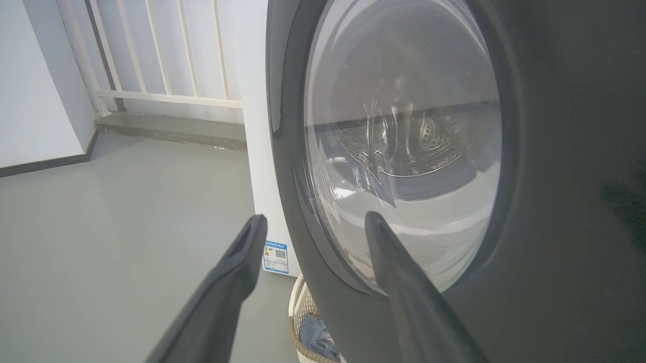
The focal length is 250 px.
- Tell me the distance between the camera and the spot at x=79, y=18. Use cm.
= 98.8
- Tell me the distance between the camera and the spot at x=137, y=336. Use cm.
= 48.9
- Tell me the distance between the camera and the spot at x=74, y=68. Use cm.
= 103.5
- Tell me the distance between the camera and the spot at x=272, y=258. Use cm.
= 59.4
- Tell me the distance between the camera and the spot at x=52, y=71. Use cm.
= 86.9
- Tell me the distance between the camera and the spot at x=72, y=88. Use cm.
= 100.3
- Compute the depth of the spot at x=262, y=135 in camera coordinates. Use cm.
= 44.7
